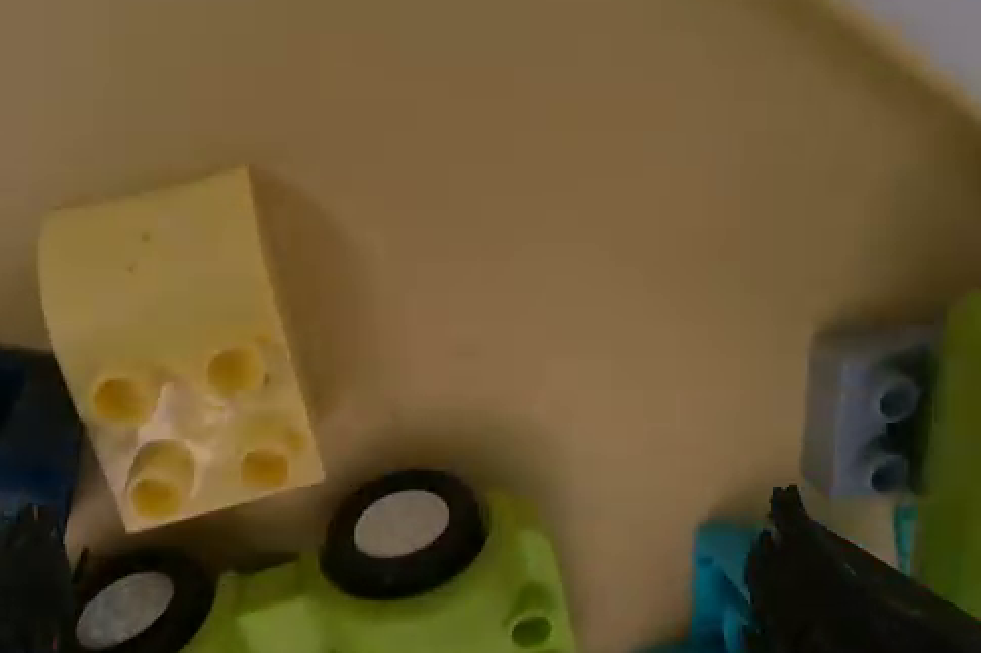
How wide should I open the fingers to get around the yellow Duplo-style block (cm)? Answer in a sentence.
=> The width of the yellow Duplo-style block is 3.3 centimeters.
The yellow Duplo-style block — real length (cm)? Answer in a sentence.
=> At its longest, the yellow Duplo-style block measures roughly 5.1 centimeters.
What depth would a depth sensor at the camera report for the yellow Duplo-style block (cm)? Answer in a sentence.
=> From the lens, the yellow Duplo-style block is about 11.8 centimeters away.
